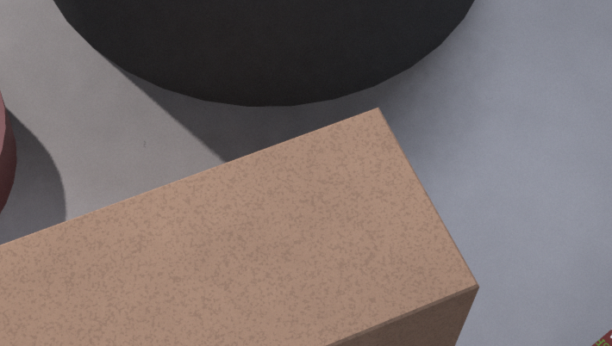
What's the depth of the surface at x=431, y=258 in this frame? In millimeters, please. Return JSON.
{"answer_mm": 348}
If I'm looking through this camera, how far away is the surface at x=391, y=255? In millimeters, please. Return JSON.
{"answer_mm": 348}
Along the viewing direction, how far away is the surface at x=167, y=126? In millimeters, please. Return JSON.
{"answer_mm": 453}
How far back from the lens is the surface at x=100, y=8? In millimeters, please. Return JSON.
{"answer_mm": 436}
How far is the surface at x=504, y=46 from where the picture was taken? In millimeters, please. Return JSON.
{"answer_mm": 478}
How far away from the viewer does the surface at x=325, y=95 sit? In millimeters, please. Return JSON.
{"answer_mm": 458}
